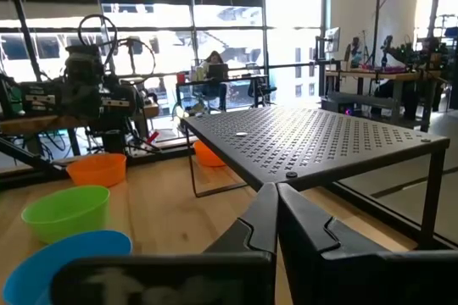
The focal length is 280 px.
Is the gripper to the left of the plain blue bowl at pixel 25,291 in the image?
no
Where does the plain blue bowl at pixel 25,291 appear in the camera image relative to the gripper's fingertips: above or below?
below
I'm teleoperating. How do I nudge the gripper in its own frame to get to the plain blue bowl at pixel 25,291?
left 25.7 centimetres, then down 18.7 centimetres, then forward 12.6 centimetres
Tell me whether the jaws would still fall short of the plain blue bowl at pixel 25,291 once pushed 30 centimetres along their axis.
no
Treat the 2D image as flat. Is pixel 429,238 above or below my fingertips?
below
